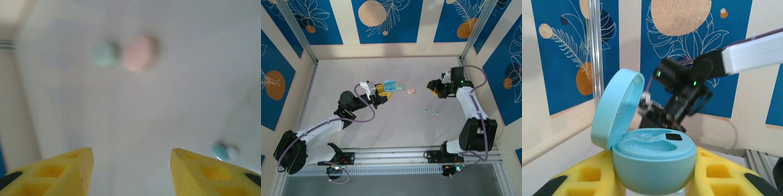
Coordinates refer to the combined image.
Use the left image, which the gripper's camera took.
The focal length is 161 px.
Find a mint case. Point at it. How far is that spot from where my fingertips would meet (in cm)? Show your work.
Where the fingertips would meet: at (131, 155), depth ≈ 9.4 cm
Mint case: at (106, 53), depth ≈ 28.6 cm
Forward = object depth - fingertip depth = 28.6 - 9.4 = 19.2 cm
Right of the fingertips ≈ -4.3 cm
Down from the fingertips ≈ -11.2 cm
Distance = √(forward² + right² + down²) = √(19.2² + (-4.3)² + (-11.2)²) = 22.6 cm
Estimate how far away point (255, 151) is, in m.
0.182
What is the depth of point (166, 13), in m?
0.225
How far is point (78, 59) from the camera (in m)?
0.395
